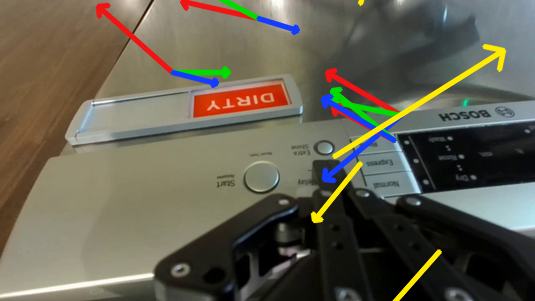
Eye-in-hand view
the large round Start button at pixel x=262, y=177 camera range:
18.3 centimetres
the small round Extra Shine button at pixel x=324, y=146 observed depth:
19.6 centimetres
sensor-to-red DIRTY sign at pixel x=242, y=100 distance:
24.9 centimetres
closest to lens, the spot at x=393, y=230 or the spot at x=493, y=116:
the spot at x=393, y=230
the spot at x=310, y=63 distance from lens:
32.0 centimetres
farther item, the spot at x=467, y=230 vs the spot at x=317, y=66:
the spot at x=317, y=66
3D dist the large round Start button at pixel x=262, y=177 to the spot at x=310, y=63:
18.0 centimetres
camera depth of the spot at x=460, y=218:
10.9 centimetres
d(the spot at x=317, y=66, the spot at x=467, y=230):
24.3 centimetres
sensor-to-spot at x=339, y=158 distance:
19.0 centimetres
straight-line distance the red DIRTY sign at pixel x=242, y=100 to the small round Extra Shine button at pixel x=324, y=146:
8.6 centimetres
